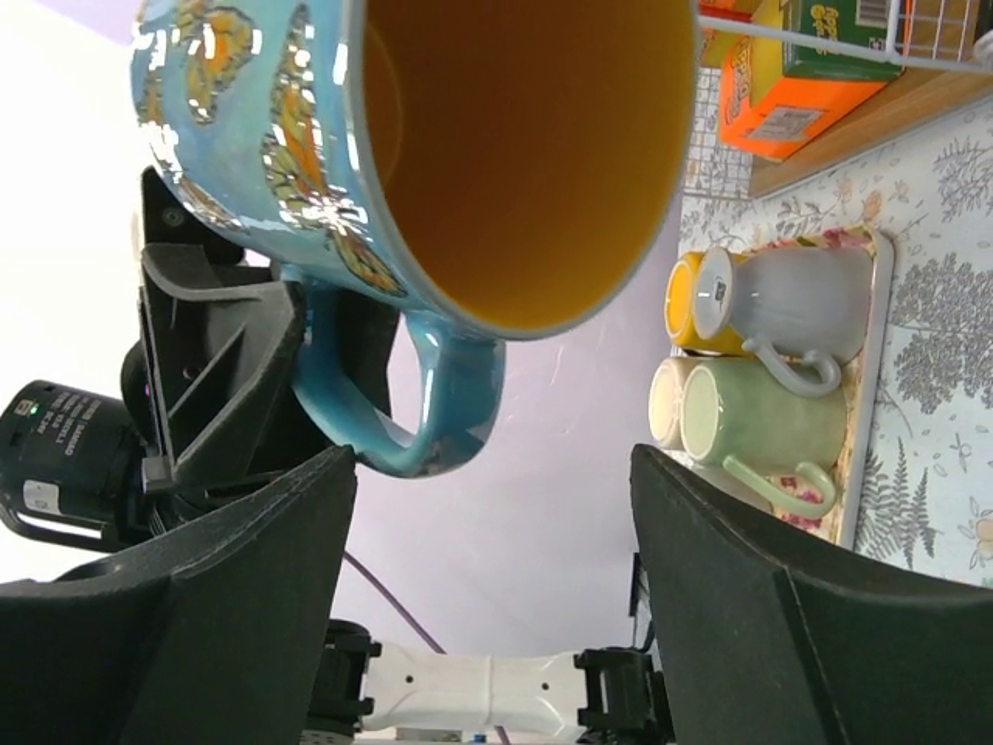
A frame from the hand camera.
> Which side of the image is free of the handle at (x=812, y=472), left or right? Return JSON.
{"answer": "left"}
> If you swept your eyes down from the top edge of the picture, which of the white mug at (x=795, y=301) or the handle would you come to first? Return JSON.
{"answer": "the white mug"}
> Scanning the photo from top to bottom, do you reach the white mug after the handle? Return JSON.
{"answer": "no"}
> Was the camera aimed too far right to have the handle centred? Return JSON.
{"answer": "no"}
